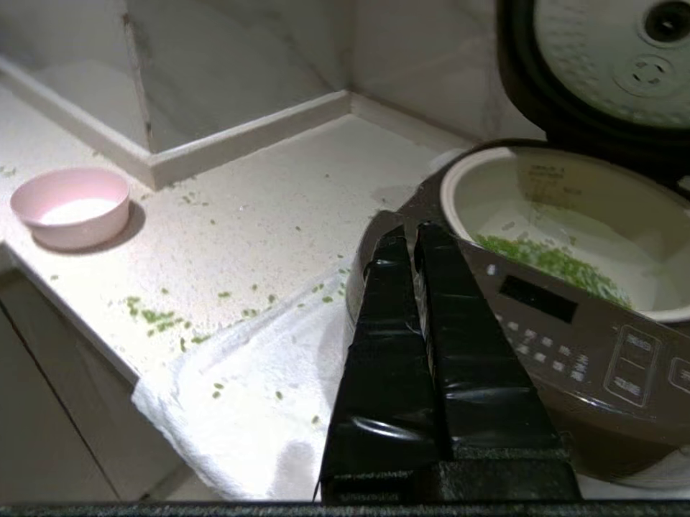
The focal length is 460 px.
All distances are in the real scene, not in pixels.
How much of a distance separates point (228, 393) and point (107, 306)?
0.563 feet

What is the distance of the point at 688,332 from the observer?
28.2cm

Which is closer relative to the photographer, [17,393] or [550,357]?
[550,357]

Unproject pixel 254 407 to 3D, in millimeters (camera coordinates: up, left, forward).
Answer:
(-129, 77, 405)

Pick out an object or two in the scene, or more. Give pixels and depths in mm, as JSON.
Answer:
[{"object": "button panel", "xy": [610, 352], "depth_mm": 229}]

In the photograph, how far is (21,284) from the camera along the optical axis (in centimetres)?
60.3

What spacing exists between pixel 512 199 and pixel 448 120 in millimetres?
353

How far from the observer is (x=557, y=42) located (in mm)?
385

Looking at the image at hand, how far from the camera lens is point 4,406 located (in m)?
0.675

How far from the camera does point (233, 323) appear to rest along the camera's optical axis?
0.481m

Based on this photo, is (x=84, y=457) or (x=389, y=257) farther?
(x=84, y=457)

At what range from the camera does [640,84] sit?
0.374 metres

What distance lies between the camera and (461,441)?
0.220 ft

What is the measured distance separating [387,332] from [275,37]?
702mm

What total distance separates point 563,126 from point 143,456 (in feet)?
3.228

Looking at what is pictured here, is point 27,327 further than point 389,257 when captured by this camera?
Yes

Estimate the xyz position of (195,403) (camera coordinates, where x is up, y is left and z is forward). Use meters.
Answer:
(-0.124, 0.126, 0.404)

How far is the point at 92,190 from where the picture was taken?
0.612 m
